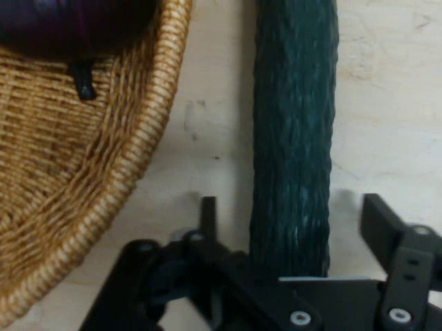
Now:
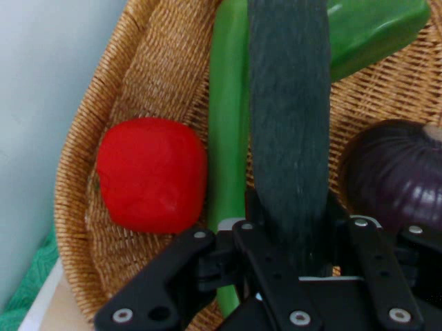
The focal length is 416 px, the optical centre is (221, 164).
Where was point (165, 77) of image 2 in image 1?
out of view
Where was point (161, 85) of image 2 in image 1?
out of view
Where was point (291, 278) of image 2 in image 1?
on the gripper
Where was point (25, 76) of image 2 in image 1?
out of view
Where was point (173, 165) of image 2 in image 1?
out of view
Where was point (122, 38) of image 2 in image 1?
out of view
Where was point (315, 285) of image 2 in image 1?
on the gripper
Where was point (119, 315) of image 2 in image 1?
on the gripper
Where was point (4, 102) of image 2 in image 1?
out of view
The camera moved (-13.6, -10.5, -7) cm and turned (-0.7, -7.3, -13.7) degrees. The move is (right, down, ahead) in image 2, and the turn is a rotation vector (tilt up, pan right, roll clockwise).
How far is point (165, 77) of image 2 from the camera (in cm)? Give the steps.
Same point in image 1: out of view, so can't triangulate
Depth ≈ 31.4 cm
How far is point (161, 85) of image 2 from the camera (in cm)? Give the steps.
Same point in image 1: out of view, so can't triangulate
Depth ≈ 31.4 cm
